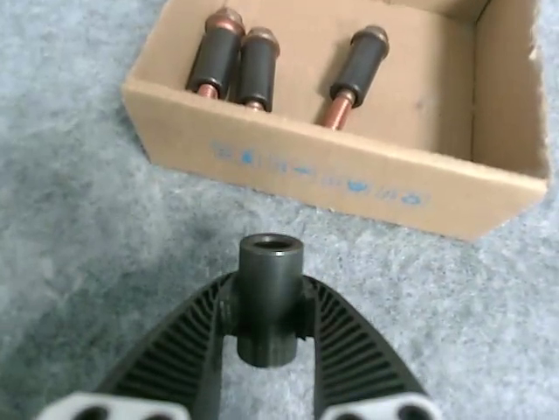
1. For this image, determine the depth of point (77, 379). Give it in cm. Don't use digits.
fourteen centimetres
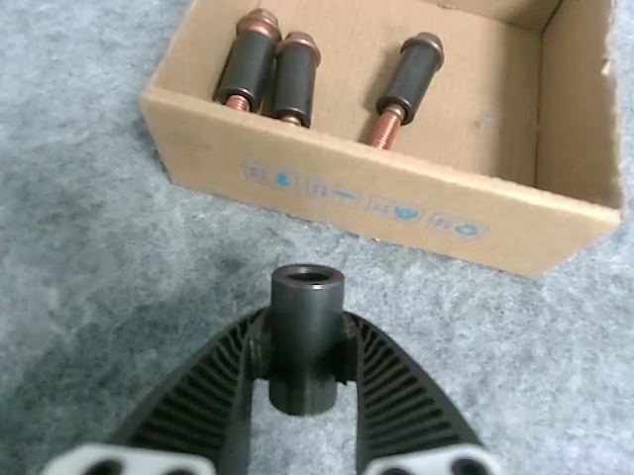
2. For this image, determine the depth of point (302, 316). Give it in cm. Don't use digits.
eleven centimetres
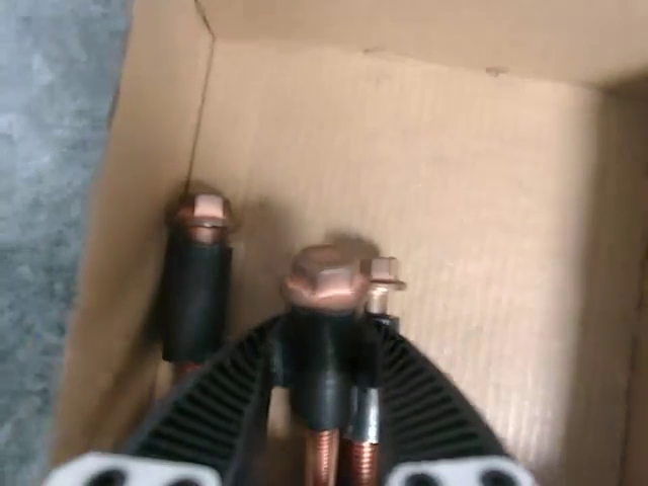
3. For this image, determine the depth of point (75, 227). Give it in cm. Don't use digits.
fifteen centimetres
